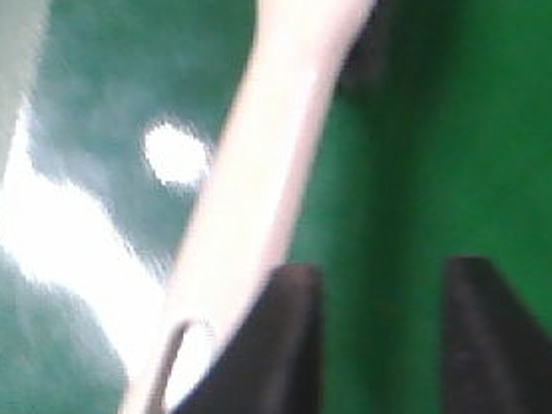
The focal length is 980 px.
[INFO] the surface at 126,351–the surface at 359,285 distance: 7.2cm
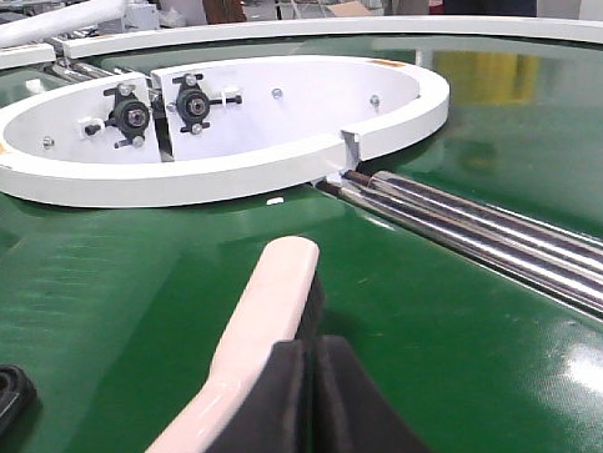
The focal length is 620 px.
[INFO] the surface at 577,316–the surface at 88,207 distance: 45.7cm
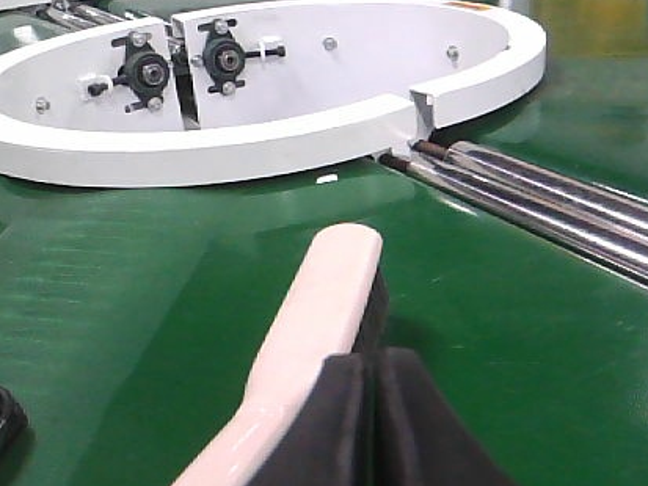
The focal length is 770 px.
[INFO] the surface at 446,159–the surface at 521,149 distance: 6.8cm
